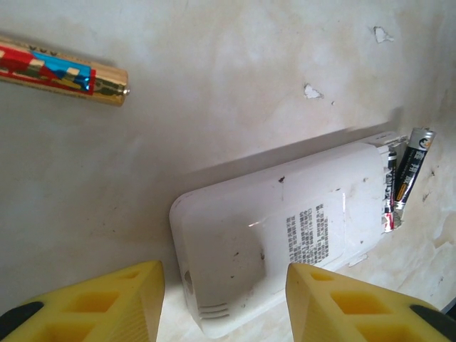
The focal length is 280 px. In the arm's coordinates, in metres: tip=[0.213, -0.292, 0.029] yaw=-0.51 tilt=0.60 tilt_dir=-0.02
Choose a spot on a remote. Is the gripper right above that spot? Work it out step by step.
Remote: at (285, 235)
Where the gripper would land: (225, 275)
Offset right in the picture: about 0.023 m
Offset up in the picture: about 0.010 m
Picture right, in the arm's axes = (cos(yaw), sin(yaw)) = (cos(-0.51), sin(-0.51)) = (0.873, -0.488)
Picture up, in the arm's axes = (-sin(yaw), cos(yaw)) = (0.488, 0.873)
Move = offset right * picture right + offset up * picture up = 0.023 * (0.873, -0.488) + 0.010 * (0.488, 0.873) = (0.025, -0.002) m
New position = tip + move = (0.213, -0.292) + (0.025, -0.002) = (0.238, -0.294) m
Length of the move = sqrt(0.025^2 + (-0.002)^2) = 0.025 m
Lined up (within 0.02 m)? 0.025 >= 0.02, so no
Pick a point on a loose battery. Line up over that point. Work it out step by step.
Loose battery: at (68, 71)
Where the gripper would land: (225, 275)
Offset right in the picture: about -0.041 m
Offset up in the picture: about 0.063 m
Picture right, in the arm's axes = (cos(yaw), sin(yaw)) = (cos(-0.51), sin(-0.51)) = (0.873, -0.488)
Picture up, in the arm's axes = (-sin(yaw), cos(yaw)) = (0.488, 0.873)
Move = offset right * picture right + offset up * picture up = -0.041 * (0.873, -0.488) + 0.063 * (0.488, 0.873) = (-0.005, 0.075) m
New position = tip + move = (0.213, -0.292) + (-0.005, 0.075) = (0.208, -0.217) m
Length of the move = sqrt((-0.005)^2 + 0.075^2) = 0.075 m
Lined up before moving (within 0.02 m)? 0.075 >= 0.02, so no
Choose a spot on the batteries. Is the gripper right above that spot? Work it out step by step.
Batteries: at (407, 171)
Where the gripper would land: (225, 275)
Offset right in the picture: about 0.099 m
Offset up in the picture: about 0.027 m
Picture right, in the arm's axes = (cos(yaw), sin(yaw)) = (cos(-0.51), sin(-0.51)) = (0.873, -0.488)
Picture up, in the arm's axes = (-sin(yaw), cos(yaw)) = (0.488, 0.873)
Move = offset right * picture right + offset up * picture up = 0.099 * (0.873, -0.488) + 0.027 * (0.488, 0.873) = (0.100, -0.025) m
New position = tip + move = (0.213, -0.292) + (0.100, -0.025) = (0.313, -0.317) m
Length of the move = sqrt(0.100^2 + (-0.025)^2) = 0.103 m
Lined up (within 0.02 m)? 0.103 >= 0.02, so no
